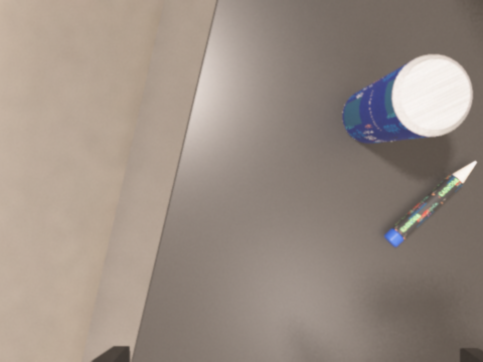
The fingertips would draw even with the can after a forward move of 5.1 inches.
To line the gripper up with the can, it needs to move 3.4 inches to the right.
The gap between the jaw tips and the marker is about 11.6 inches.
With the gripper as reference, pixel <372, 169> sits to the right.
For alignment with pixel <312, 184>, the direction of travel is right.
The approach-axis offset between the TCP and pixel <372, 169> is 10.4 inches.
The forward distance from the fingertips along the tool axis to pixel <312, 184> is 10.3 inches.
